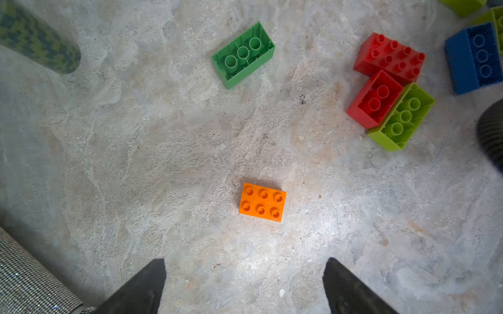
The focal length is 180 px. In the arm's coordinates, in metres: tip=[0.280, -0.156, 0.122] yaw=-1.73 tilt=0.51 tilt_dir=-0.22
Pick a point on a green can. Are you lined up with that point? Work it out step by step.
Green can: pixel (42, 52)
Going straight down, the gripper lands at: (241, 214)
Offset right in the picture: about -0.194 m
Offset up in the picture: about 0.157 m
Picture right, in the arm's axes = (cos(yaw), sin(yaw)) = (cos(-1.73), sin(-1.73)) = (-0.159, -0.987)
Picture up, in the arm's axes = (-sin(yaw), cos(yaw)) = (0.987, -0.159)
Move = offset right * picture right + offset up * picture up = -0.194 * (-0.159, -0.987) + 0.157 * (0.987, -0.159) = (0.186, 0.167) m
Goal = tip + move = (0.280, -0.156) + (0.186, 0.167) = (0.466, 0.011) m
Length of the move = sqrt(0.186^2 + 0.167^2) = 0.250 m
Lined up (within 0.02 m)? 0.250 >= 0.02, so no
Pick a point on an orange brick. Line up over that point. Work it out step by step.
Orange brick: pixel (262, 201)
Going straight down, the gripper lands at: (241, 214)
Offset right in the picture: about 0.022 m
Offset up in the picture: about 0.018 m
Picture right, in the arm's axes = (cos(yaw), sin(yaw)) = (cos(-1.73), sin(-1.73)) = (-0.159, -0.987)
Picture up, in the arm's axes = (-sin(yaw), cos(yaw)) = (0.987, -0.159)
Move = offset right * picture right + offset up * picture up = 0.022 * (-0.159, -0.987) + 0.018 * (0.987, -0.159) = (0.014, -0.025) m
Goal = tip + move = (0.280, -0.156) + (0.014, -0.025) = (0.294, -0.181) m
Length of the move = sqrt(0.014^2 + (-0.025)^2) = 0.029 m
Lined up to begin with (within 0.02 m)? 0.029 >= 0.02, so no
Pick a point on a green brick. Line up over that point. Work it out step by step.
Green brick: pixel (241, 57)
Going straight down, the gripper lands at: (241, 214)
Offset right in the picture: about 0.000 m
Offset up in the picture: about 0.166 m
Picture right, in the arm's axes = (cos(yaw), sin(yaw)) = (cos(-1.73), sin(-1.73)) = (-0.159, -0.987)
Picture up, in the arm's axes = (-sin(yaw), cos(yaw)) = (0.987, -0.159)
Move = offset right * picture right + offset up * picture up = 0.000 * (-0.159, -0.987) + 0.166 * (0.987, -0.159) = (0.164, -0.026) m
Goal = tip + move = (0.280, -0.156) + (0.164, -0.026) = (0.444, -0.182) m
Length of the move = sqrt(0.164^2 + (-0.026)^2) = 0.166 m
Lined up to begin with (within 0.02 m)? 0.166 >= 0.02, so no
